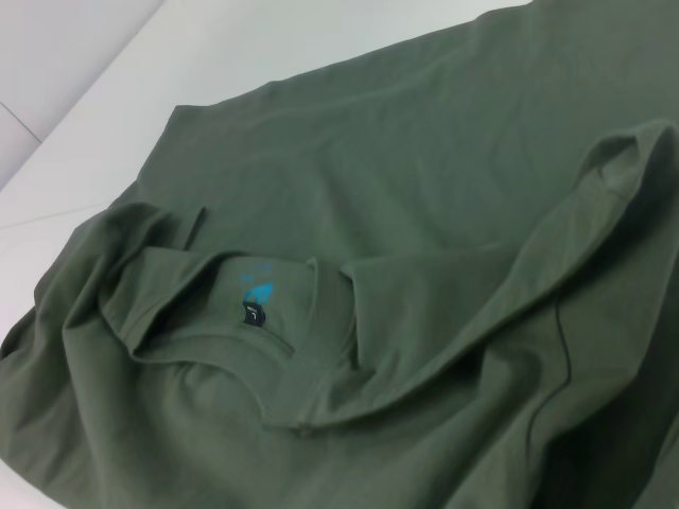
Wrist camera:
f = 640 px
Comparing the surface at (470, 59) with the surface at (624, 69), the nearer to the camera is the surface at (624, 69).
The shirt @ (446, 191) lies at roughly 377mm from the camera.
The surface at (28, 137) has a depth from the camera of 955mm.
